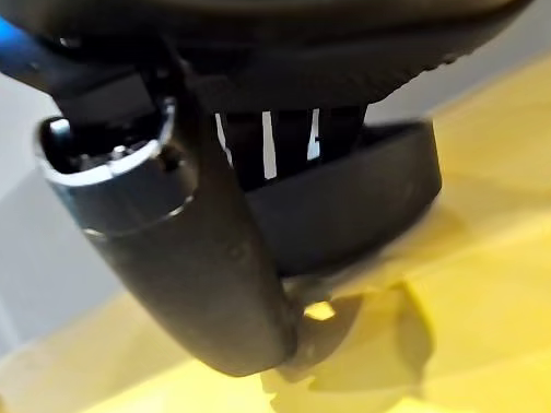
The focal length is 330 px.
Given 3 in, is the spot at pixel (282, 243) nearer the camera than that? nope
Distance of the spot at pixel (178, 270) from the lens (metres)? 0.064
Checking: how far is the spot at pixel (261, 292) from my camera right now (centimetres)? 8.0
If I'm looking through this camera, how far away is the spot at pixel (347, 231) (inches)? 4.4
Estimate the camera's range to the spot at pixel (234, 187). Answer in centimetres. 7.1
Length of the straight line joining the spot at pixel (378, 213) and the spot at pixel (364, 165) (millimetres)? 17
